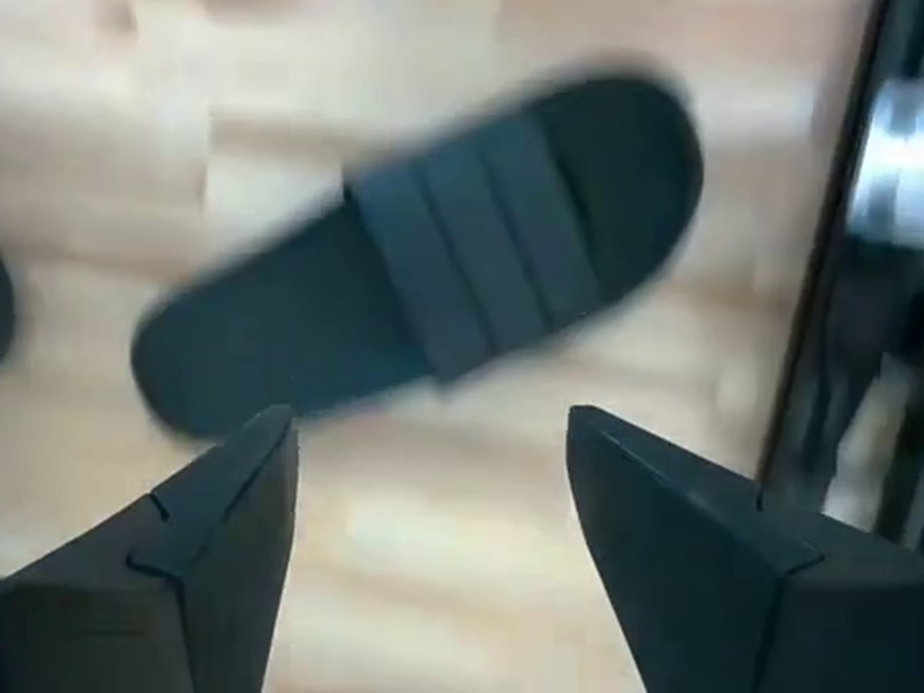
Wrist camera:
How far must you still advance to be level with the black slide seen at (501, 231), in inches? 6.0
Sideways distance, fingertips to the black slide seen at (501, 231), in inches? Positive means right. +1.2
